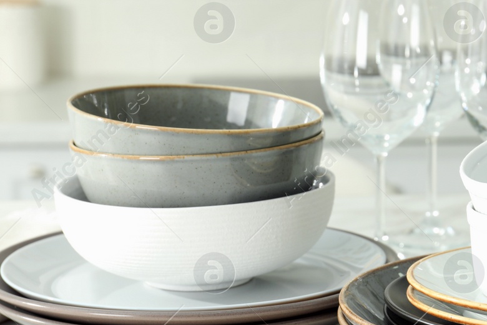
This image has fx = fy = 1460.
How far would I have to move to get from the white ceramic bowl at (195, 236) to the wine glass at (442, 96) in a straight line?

~14.6 inches

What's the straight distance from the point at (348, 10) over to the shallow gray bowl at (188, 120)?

~6.3 inches

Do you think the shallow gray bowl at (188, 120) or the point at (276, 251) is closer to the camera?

the point at (276, 251)

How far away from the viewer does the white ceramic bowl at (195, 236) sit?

~35.8 inches

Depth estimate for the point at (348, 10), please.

~44.9 inches

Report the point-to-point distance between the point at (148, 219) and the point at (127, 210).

~0.6 inches

